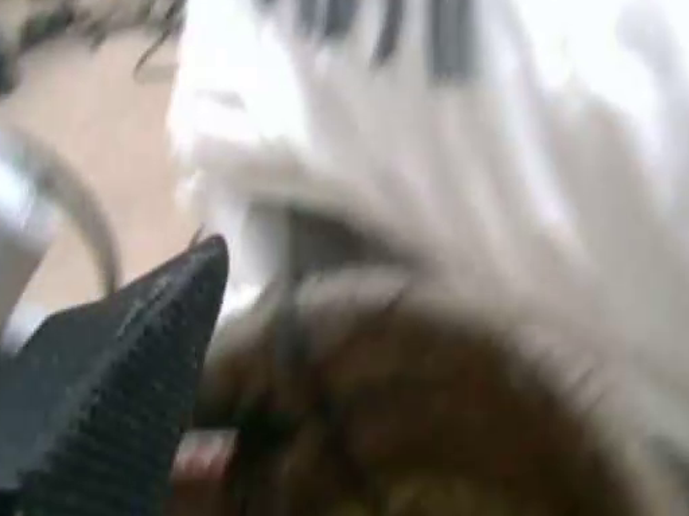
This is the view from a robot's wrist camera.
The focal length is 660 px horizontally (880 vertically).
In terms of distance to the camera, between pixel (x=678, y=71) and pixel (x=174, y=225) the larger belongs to pixel (x=174, y=225).
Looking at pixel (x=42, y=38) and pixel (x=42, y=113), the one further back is pixel (x=42, y=38).
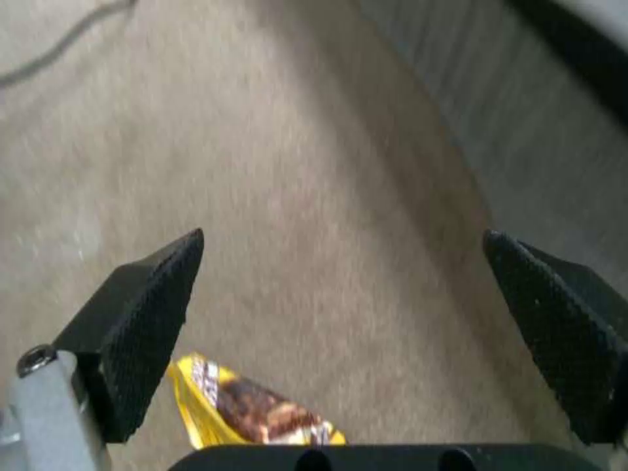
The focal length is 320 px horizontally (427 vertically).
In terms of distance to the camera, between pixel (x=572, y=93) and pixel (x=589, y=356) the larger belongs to pixel (x=572, y=93).
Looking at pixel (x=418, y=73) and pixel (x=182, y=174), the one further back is pixel (x=418, y=73).
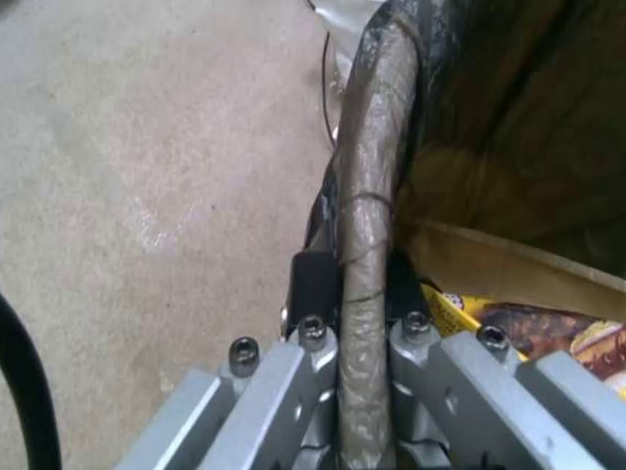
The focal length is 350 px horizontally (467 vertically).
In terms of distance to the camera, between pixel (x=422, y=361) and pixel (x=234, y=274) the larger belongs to pixel (x=234, y=274).
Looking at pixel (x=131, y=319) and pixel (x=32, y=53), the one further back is pixel (x=32, y=53).
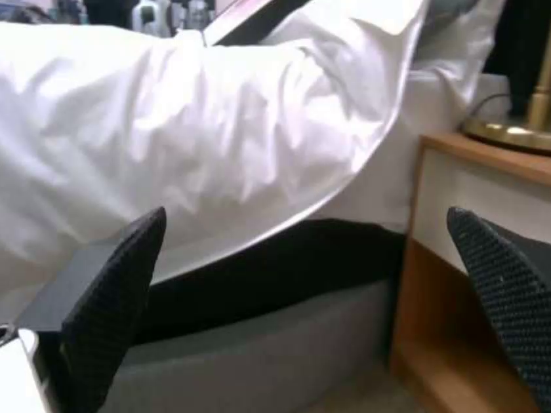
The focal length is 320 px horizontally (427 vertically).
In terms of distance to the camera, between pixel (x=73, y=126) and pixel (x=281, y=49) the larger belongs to pixel (x=281, y=49).
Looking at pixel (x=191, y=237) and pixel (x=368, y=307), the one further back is pixel (x=368, y=307).
